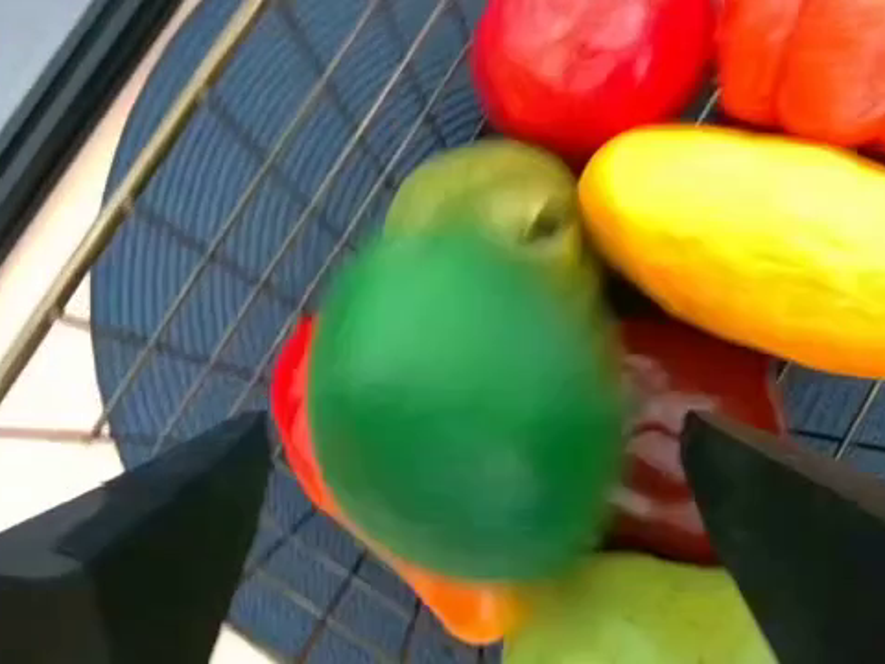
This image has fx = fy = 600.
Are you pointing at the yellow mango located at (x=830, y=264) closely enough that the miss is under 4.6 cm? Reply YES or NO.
NO
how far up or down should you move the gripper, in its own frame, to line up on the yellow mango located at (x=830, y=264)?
up: 2.5 cm
